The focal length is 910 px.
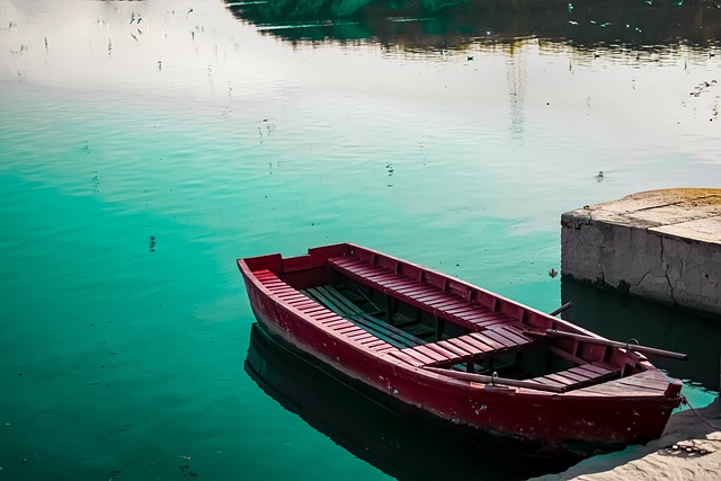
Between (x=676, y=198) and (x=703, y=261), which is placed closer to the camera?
(x=703, y=261)

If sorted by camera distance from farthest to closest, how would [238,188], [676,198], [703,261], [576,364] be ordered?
1. [238,188]
2. [676,198]
3. [703,261]
4. [576,364]

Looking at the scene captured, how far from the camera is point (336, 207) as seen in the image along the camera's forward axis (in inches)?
945

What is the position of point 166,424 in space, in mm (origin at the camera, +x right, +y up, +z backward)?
(-2796, -2642, -13141)

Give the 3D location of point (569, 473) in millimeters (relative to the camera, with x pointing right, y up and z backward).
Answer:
(2356, -2629, -10297)

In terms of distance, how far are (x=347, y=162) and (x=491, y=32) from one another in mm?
47801

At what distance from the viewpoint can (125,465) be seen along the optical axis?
12.0 meters

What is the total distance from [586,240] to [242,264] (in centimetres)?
631

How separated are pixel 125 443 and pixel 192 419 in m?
1.05

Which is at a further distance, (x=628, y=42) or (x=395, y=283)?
(x=628, y=42)

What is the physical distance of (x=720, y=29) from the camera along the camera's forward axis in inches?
2539

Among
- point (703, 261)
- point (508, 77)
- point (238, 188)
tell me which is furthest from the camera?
point (508, 77)

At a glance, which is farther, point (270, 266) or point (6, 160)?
point (6, 160)

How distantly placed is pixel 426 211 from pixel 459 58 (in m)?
35.5

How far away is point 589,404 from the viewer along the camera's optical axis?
10281 millimetres

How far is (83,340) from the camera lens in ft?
53.3

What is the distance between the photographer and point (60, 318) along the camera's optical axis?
56.6 feet

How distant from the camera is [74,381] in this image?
48.0 feet

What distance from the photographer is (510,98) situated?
41344 mm

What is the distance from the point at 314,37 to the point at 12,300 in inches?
2321

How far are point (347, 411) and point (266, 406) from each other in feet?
4.36

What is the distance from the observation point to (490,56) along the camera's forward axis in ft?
186

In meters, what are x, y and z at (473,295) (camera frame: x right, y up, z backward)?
(1.78, -0.87, -14.38)
